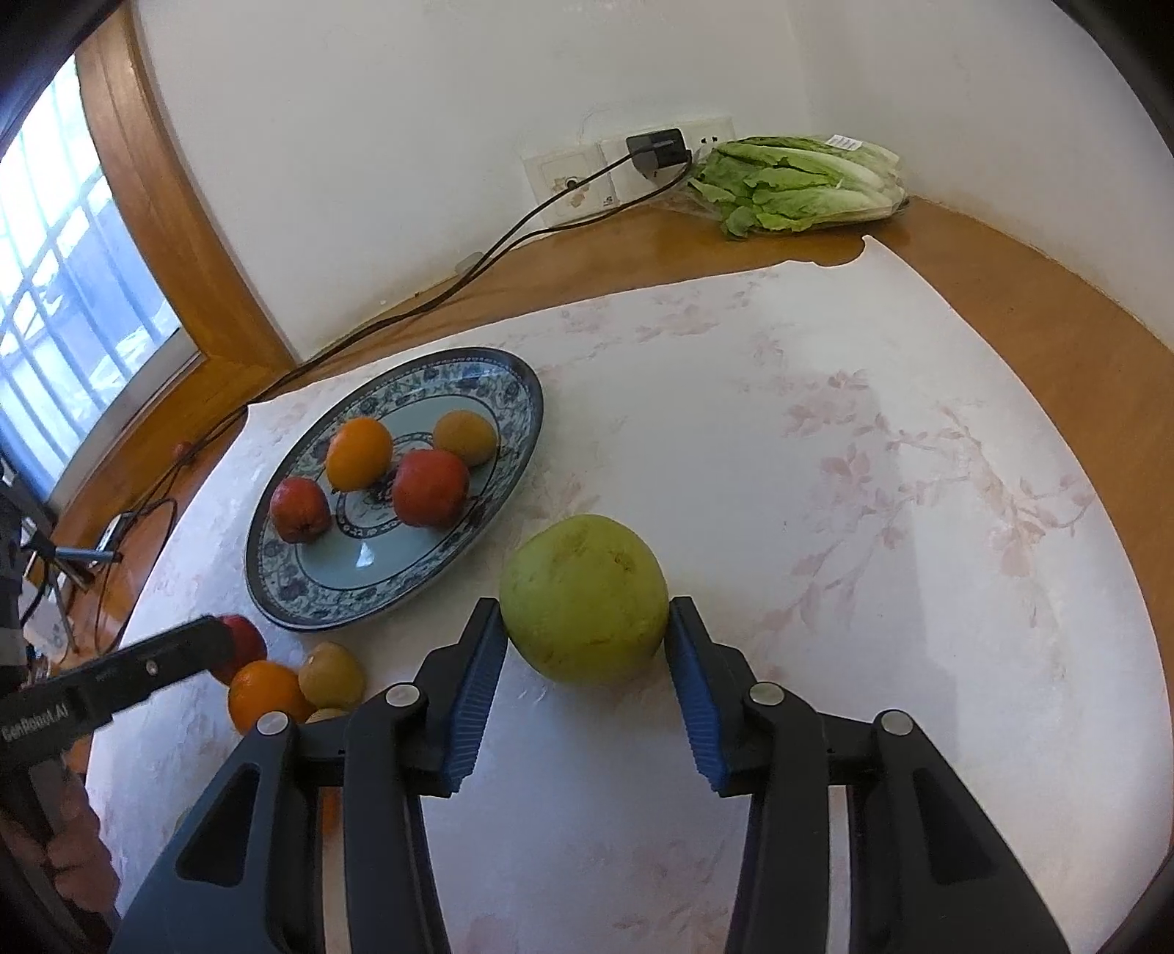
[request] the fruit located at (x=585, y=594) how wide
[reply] approx. 4.1 cm
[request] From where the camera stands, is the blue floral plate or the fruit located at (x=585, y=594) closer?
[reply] the fruit
